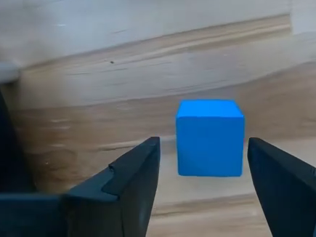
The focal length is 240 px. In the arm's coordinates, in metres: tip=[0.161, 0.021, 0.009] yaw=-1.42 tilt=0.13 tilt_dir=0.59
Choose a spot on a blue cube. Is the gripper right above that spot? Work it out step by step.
Blue cube: pixel (208, 136)
Where the gripper would land: (208, 149)
Error right in the image ≈ -0.001 m
Error up in the image ≈ 0.008 m
Image right, in the arm's axes = (cos(yaw), sin(yaw)) = (cos(-1.42), sin(-1.42)) = (0.150, -0.989)
Image up, in the arm's axes = (-sin(yaw), cos(yaw)) = (0.989, 0.150)
Move = error right × image right + error up × image up = -0.001 × (0.150, -0.989) + 0.008 × (0.989, 0.150) = (0.008, 0.002) m
Goal = tip + move = (0.161, 0.021) + (0.008, 0.002) = (0.169, 0.023) m
Distance to move = √(0.008² + 0.002²) = 0.008 m
Lined up (within 0.02 m)? 0.008 < 0.02, so yes
